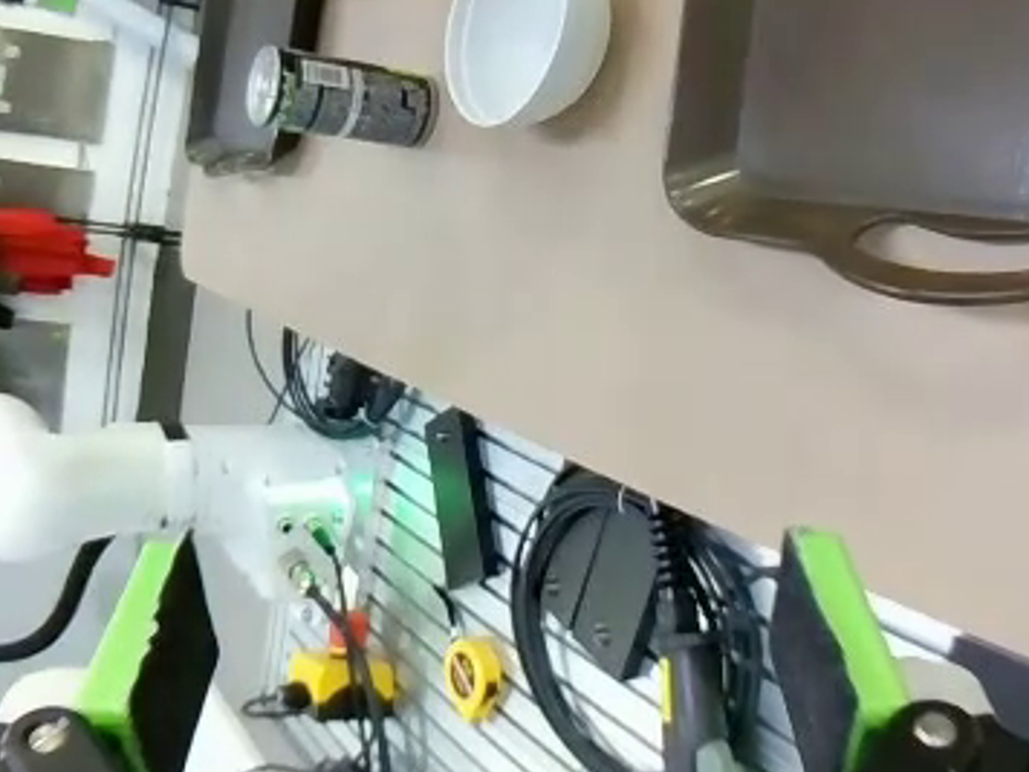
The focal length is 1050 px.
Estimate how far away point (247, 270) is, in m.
0.974
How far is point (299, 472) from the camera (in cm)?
101.7
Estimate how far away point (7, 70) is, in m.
3.572
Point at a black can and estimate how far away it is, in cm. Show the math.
Pixel: (310, 96)
Edges: (248, 83), (436, 118)
Apparent span = √((436 − 248)² + (118 − 83)²) = 191 px
True span ≈ 12.4 cm
Depth = focal length × true span ÷ apparent span = 1050 × 12.4 ÷ 191 = 68.2 cm
